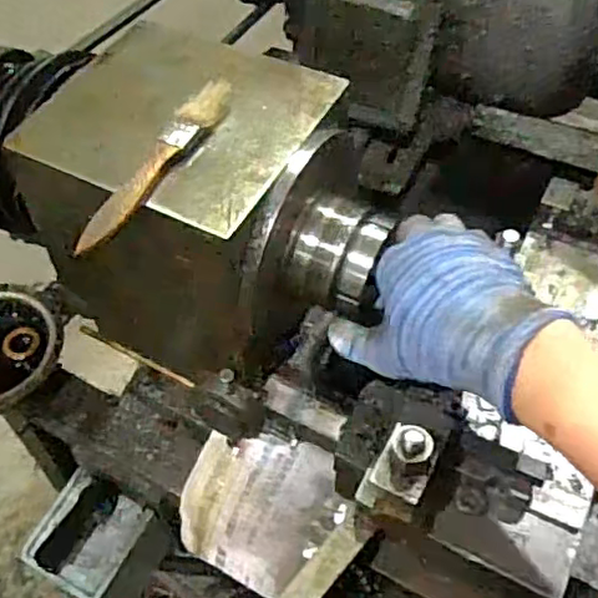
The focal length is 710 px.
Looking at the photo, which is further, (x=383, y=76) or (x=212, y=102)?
(x=383, y=76)

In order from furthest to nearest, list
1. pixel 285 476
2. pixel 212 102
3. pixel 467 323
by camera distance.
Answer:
pixel 285 476 → pixel 212 102 → pixel 467 323

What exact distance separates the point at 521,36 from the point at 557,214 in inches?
7.25

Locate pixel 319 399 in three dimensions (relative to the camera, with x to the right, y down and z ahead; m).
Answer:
(0.014, 0.072, 0.519)

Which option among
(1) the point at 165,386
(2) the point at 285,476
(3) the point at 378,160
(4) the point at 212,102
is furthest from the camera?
(3) the point at 378,160

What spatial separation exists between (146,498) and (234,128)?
366 mm

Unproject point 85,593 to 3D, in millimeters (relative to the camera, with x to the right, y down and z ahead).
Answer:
(-188, 258, 621)

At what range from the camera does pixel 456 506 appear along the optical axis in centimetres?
40.1

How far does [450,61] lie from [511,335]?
407 mm

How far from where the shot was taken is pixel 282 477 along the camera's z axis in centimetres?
58.9

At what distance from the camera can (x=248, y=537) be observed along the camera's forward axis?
59.6 centimetres

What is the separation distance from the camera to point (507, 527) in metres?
0.396

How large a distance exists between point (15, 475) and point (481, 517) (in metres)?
1.187

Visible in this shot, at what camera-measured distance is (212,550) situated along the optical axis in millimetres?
618

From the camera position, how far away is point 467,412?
432mm

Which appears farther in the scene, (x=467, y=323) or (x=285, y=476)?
(x=285, y=476)

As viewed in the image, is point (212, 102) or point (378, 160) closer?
point (212, 102)

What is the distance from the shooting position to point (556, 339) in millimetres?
342

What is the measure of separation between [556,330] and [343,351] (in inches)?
4.92

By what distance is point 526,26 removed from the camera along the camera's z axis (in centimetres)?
62.7

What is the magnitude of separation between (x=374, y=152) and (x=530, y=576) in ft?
1.496

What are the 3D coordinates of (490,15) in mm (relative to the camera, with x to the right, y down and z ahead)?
(168, -251, 632)

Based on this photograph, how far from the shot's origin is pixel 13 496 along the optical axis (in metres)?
1.350
